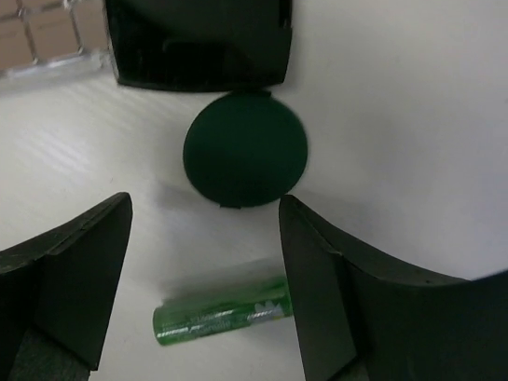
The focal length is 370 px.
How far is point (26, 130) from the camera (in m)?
0.169
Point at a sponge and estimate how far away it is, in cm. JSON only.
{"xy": [245, 150], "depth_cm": 15.0}
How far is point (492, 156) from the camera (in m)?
0.148
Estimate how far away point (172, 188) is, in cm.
16.8
